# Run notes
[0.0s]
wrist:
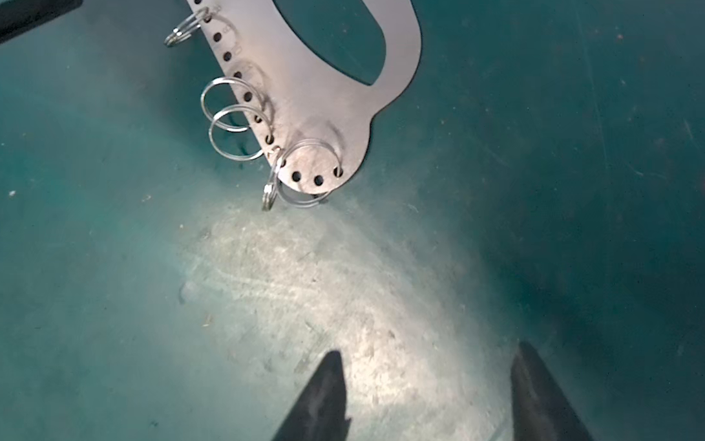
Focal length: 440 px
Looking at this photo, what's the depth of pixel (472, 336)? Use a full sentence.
Pixel (472, 336) sits 15.9 cm from the camera.

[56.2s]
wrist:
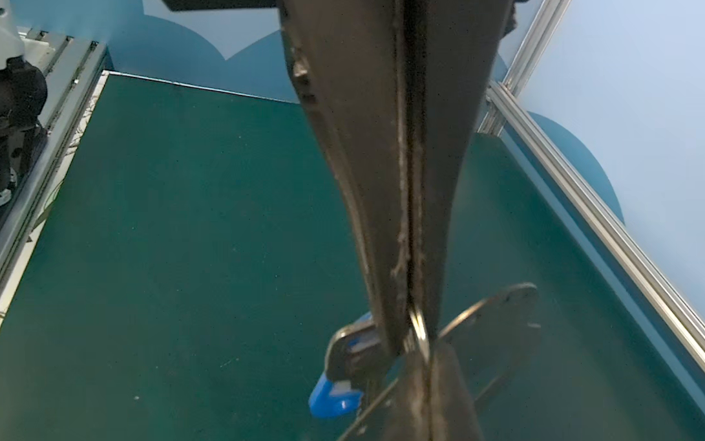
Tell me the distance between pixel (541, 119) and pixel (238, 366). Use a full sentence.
The distance from pixel (541, 119) to pixel (238, 366) is 70.4 cm.

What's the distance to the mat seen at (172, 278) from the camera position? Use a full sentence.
The mat seen at (172, 278) is at a depth of 46.4 cm.

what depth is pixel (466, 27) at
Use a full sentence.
Measured from the camera, pixel (466, 27) is 8.2 cm away.

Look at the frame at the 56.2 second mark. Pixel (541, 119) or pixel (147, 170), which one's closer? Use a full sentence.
In the depth comparison of pixel (147, 170) and pixel (541, 119), the closer one is pixel (147, 170).

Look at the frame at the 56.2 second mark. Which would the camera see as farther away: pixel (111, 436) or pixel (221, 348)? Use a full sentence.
Between pixel (111, 436) and pixel (221, 348), the object deeper in the scene is pixel (221, 348).

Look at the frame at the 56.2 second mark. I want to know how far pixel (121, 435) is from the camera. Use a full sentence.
The distance from the camera to pixel (121, 435) is 37.1 cm.

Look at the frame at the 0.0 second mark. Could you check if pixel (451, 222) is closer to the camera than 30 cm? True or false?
true

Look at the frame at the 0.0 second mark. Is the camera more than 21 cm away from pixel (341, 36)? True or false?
false

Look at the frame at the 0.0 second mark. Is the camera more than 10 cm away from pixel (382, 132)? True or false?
true

